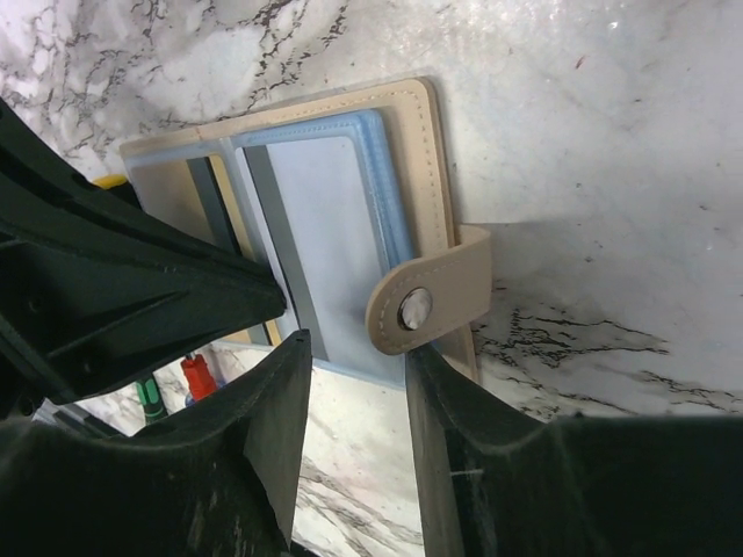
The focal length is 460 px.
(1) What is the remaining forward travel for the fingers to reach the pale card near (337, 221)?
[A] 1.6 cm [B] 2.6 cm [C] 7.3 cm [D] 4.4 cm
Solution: B
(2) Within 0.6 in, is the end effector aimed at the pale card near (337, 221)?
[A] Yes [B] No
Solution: B
